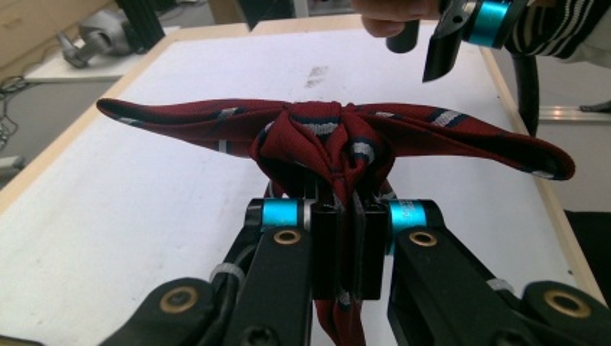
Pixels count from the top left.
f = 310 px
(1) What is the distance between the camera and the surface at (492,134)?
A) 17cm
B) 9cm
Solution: B
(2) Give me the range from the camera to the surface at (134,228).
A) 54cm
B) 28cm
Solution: B
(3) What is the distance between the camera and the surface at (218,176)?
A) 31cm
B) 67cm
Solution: A
